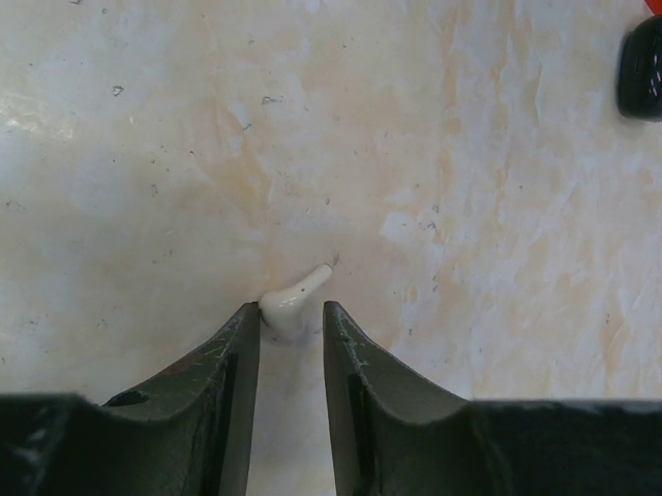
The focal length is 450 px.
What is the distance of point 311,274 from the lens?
0.162 metres

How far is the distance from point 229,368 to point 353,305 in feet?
0.298

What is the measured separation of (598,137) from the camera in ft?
0.838

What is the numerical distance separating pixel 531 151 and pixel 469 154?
0.045 meters

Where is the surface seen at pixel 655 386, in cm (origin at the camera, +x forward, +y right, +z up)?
(34.9, 24.4, -10.5)

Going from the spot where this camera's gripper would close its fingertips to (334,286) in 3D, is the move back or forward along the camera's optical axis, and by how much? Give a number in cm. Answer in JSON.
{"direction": "forward", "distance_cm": 2.1}

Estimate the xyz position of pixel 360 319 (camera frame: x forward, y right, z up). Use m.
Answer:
(0.178, 0.011, -0.028)

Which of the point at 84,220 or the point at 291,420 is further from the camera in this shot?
the point at 291,420

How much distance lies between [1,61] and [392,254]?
0.140 metres

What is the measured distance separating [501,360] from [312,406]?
11.3cm

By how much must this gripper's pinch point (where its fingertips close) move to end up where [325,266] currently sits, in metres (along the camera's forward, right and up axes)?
(0.017, 0.011, 0.015)

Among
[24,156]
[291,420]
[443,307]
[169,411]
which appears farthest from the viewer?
[443,307]

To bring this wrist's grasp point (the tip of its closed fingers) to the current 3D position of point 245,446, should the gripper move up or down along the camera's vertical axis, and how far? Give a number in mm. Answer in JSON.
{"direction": "down", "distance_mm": 29}

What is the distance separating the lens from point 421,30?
17.5cm

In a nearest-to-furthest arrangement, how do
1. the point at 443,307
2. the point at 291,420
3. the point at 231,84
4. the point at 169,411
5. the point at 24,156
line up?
1. the point at 169,411
2. the point at 24,156
3. the point at 231,84
4. the point at 291,420
5. the point at 443,307

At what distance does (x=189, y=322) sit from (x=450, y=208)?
0.120m

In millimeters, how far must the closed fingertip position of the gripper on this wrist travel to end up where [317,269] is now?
22

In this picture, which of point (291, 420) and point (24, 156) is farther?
point (291, 420)

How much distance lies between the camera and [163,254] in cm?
13.2

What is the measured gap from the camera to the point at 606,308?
0.946 ft

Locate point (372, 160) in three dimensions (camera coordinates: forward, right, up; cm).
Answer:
(17.1, 1.6, 3.3)

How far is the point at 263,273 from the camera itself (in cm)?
15.1

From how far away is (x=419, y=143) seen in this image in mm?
182

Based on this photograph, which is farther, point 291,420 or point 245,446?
point 291,420

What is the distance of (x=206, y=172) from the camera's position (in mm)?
136

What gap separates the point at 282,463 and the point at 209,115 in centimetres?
12.7

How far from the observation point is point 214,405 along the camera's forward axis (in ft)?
0.234
